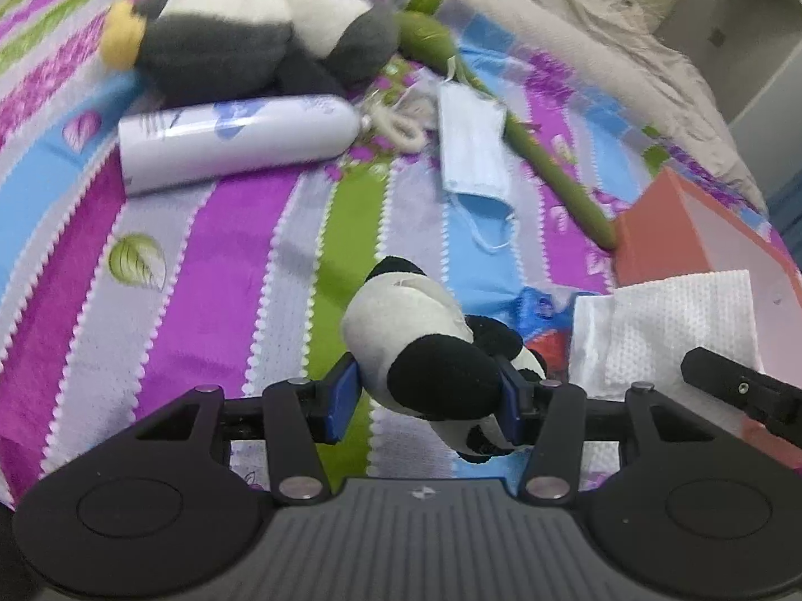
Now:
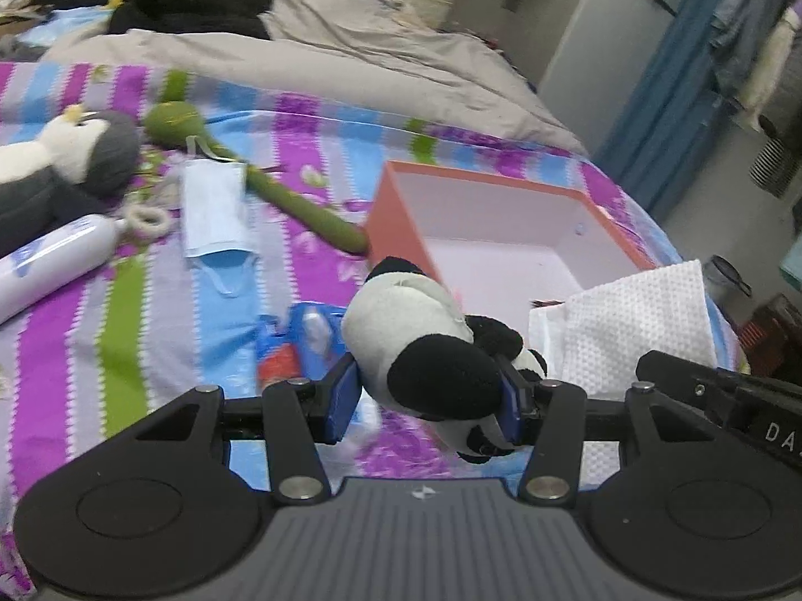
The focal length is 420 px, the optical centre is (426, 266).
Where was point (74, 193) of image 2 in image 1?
[312, 67]
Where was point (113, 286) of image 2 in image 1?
[338, 190]
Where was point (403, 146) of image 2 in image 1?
[638, 151]
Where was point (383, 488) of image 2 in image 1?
on the gripper
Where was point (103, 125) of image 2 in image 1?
[365, 3]
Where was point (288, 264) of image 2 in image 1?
[541, 235]
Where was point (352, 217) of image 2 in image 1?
[602, 208]
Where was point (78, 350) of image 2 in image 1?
[283, 255]
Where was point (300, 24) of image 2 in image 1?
out of view
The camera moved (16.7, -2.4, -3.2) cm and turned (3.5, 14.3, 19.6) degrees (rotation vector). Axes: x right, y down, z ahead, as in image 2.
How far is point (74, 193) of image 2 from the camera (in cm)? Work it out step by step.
Same point in image 1: (312, 67)
Lens distortion: too large to triangulate
Depth ≈ 36.4 cm
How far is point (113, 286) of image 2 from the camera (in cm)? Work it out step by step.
Same point in image 1: (338, 190)
Lens distortion: too large to triangulate
Depth ≈ 37.0 cm
